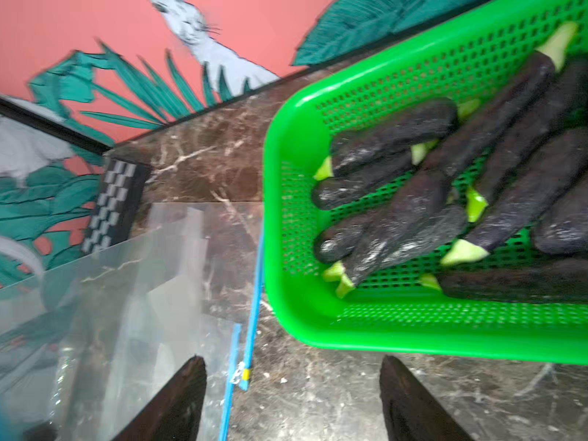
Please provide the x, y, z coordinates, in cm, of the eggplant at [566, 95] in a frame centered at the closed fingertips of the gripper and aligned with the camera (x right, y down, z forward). (24.7, -16.0, 12.6)
